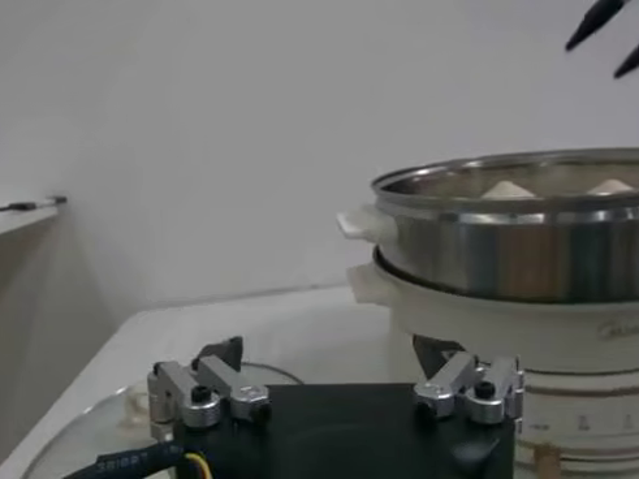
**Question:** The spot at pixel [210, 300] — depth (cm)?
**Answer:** 77.2 cm

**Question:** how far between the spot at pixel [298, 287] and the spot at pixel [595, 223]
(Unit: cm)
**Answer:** 56.3 cm

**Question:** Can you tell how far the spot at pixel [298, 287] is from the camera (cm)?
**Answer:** 77.9 cm

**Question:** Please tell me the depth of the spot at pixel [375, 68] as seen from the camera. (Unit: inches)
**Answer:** 27.4 in

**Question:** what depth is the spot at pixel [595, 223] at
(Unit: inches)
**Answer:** 10.4 in

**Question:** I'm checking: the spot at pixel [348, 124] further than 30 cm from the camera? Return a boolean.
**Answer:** true

